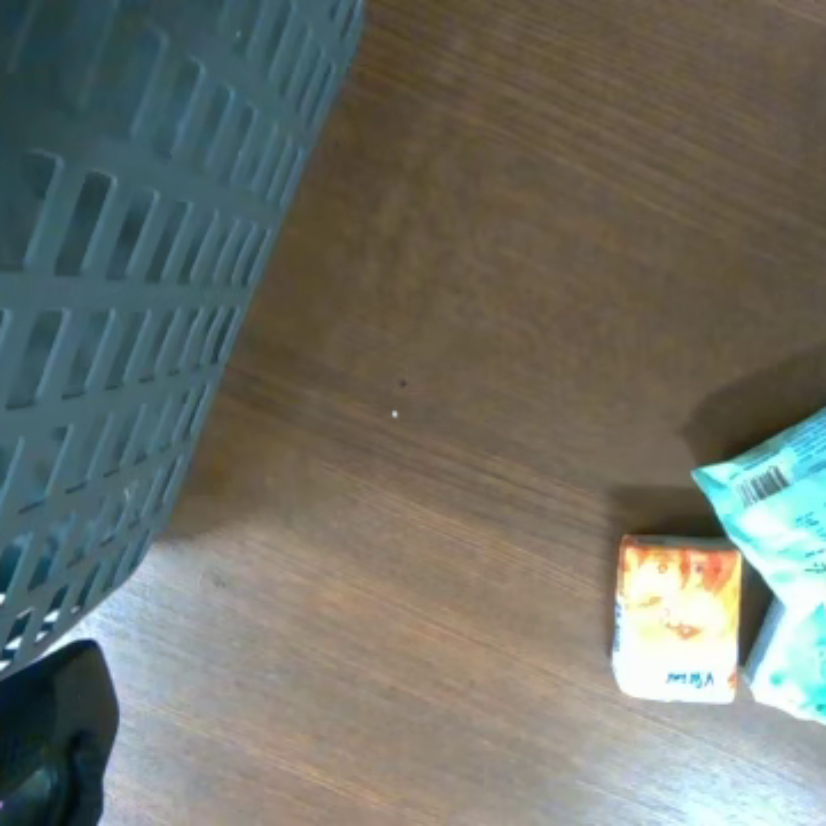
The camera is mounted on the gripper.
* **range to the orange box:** 34.7 cm
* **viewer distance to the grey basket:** 16.1 cm
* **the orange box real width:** 5.6 cm
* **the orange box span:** 7.8 cm
